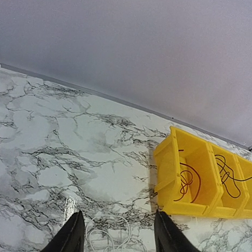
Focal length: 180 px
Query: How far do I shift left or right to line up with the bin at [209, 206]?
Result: 18.7 cm to the right.
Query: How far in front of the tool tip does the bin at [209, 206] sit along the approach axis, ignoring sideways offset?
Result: About 15.9 cm.
